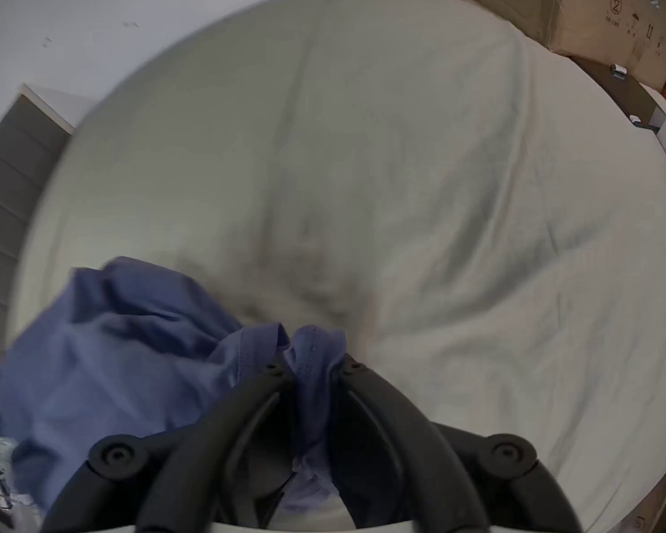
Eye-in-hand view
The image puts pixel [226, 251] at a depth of 19.1 centimeters.
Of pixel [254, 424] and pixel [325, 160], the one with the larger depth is pixel [325, 160].
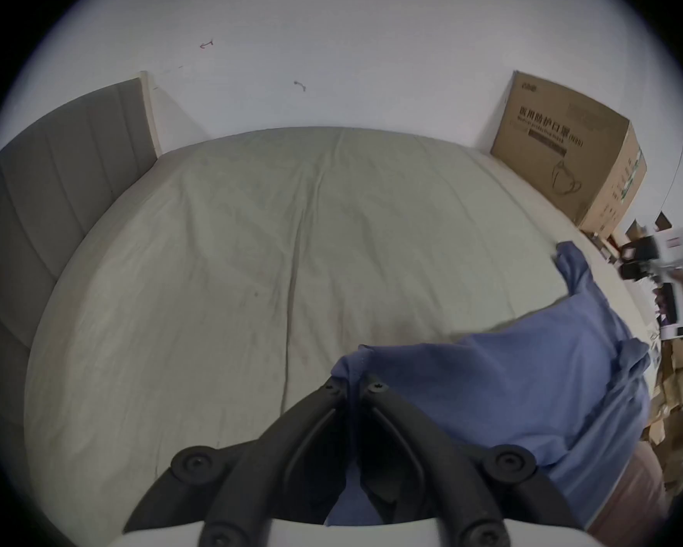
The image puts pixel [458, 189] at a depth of 41.1 centimeters.
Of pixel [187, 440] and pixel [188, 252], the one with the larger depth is pixel [188, 252].
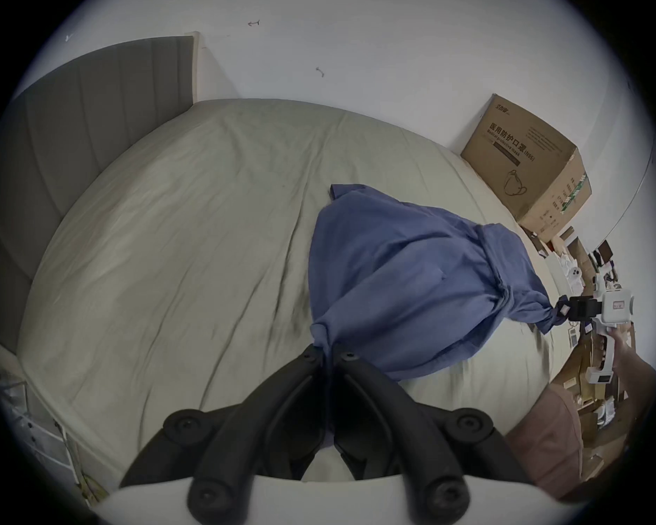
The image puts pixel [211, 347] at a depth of 15.0 centimeters.
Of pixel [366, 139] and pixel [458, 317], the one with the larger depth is pixel [366, 139].
